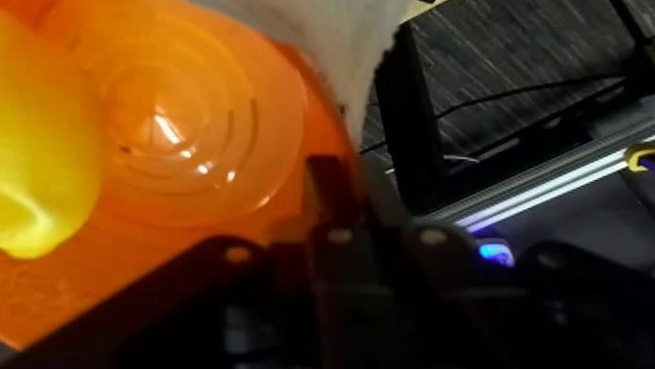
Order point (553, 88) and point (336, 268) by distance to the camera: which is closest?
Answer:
point (336, 268)
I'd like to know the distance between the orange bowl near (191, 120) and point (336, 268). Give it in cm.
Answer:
~9.4 centimeters
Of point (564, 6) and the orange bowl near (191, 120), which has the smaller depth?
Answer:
the orange bowl near (191, 120)
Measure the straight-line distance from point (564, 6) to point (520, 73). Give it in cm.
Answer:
~18.7 centimeters
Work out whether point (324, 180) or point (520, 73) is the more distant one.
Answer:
point (520, 73)
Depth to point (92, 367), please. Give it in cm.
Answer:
~9.0 centimeters
